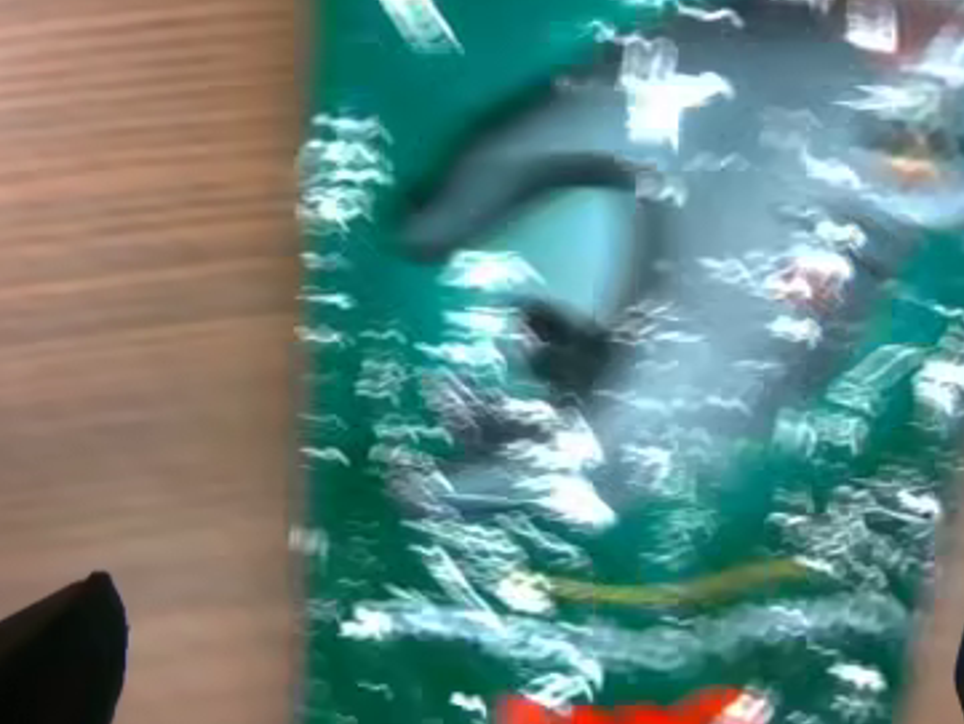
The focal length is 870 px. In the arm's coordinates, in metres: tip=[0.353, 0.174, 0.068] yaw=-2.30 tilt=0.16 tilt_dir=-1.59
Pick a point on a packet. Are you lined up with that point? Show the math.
Packet: pixel (700, 52)
Spot straight below the gripper: (500, 398)
Gap right in the image ≈ 0.032 m
Gap up in the image ≈ 0.058 m
Image right, in the arm's axes = (cos(yaw), sin(yaw)) = (cos(-2.30), sin(-2.30)) = (-0.666, -0.746)
Image up, in the arm's axes = (-sin(yaw), cos(yaw)) = (0.746, -0.666)
Move = gap right × image right + gap up × image up = 0.032 × (-0.666, -0.746) + 0.058 × (0.746, -0.666) = (0.022, -0.062) m
Target = tip + move = (0.353, 0.174) + (0.022, -0.062) = (0.375, 0.112) m
Distance to move = √(0.022² + (-0.062)²) = 0.066 m
Lined up (within 0.02 m)? 0.066 ≥ 0.02, so no
